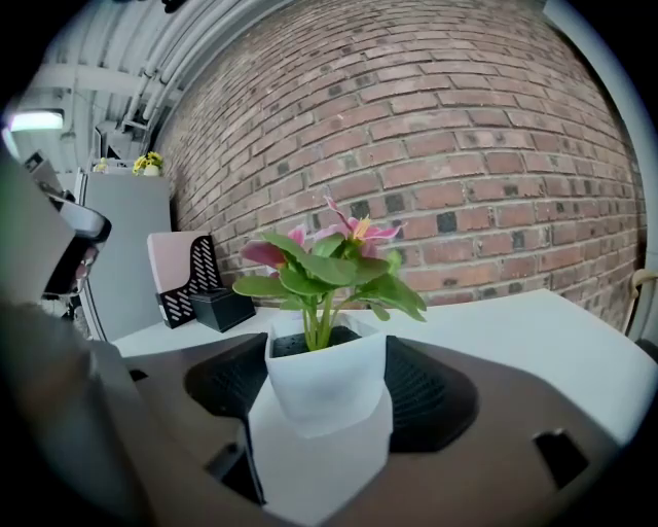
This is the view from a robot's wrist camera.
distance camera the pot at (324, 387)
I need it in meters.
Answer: Approximately 0.067 m.
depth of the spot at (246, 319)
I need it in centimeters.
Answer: 40.5 cm or so.
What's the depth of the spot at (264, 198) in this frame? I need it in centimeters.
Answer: 43.4 cm, roughly.
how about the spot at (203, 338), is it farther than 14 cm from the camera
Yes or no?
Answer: yes
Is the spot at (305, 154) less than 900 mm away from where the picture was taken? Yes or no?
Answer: yes
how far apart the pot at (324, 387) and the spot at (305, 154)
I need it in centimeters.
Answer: Estimated: 45.7 cm.
